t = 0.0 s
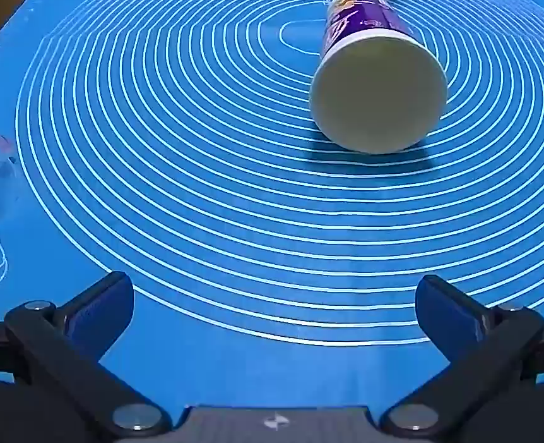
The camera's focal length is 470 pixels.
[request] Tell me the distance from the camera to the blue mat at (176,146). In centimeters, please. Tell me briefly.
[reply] 29.4cm, roughly.
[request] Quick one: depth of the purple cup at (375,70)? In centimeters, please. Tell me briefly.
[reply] Roughly 24.6cm.
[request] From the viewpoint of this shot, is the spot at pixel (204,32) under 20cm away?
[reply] no
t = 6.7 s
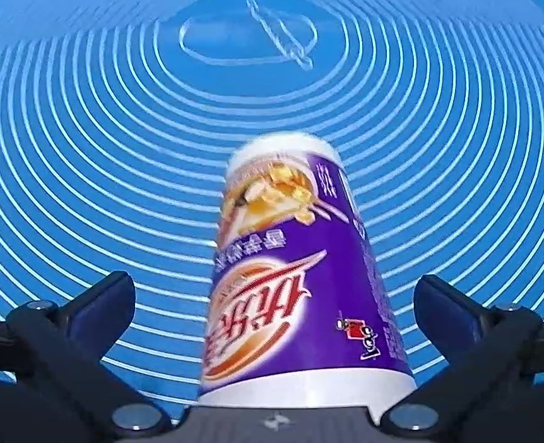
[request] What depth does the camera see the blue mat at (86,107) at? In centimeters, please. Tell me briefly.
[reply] Around 27.0cm.
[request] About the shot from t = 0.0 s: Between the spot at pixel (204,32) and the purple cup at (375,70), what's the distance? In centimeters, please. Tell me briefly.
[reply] ~19.3cm
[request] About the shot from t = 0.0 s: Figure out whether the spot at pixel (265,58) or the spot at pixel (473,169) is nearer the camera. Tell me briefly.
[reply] Pretty sure it's the spot at pixel (473,169).
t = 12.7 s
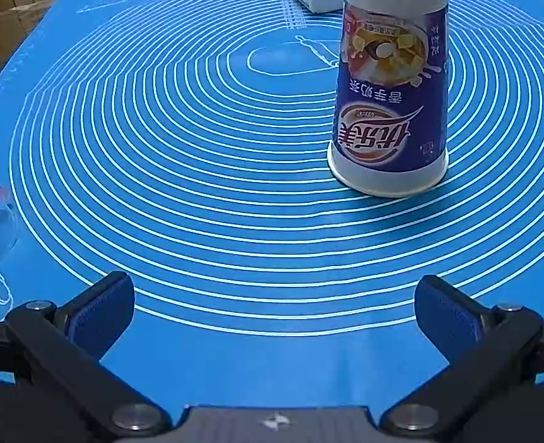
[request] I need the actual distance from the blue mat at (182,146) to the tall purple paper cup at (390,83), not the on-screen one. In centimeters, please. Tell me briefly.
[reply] Roughly 16.3cm.
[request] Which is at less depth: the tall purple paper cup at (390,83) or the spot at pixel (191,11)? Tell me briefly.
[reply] The tall purple paper cup at (390,83) is closer.
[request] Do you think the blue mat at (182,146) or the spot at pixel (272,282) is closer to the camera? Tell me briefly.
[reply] It's the spot at pixel (272,282).
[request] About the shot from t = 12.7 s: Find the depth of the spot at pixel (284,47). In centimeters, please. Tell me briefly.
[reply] I'd estimate 41.5cm.
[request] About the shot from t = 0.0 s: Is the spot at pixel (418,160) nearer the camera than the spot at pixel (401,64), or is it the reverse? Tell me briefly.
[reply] Going with the spot at pixel (401,64).
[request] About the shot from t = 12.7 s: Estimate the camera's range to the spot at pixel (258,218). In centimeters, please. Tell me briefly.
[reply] The spot at pixel (258,218) sits about 27.8cm away.
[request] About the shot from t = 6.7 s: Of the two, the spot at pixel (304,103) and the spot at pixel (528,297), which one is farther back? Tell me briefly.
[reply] It's the spot at pixel (304,103).
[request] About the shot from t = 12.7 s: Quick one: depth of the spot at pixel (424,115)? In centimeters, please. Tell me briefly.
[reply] It's about 24.2cm away.
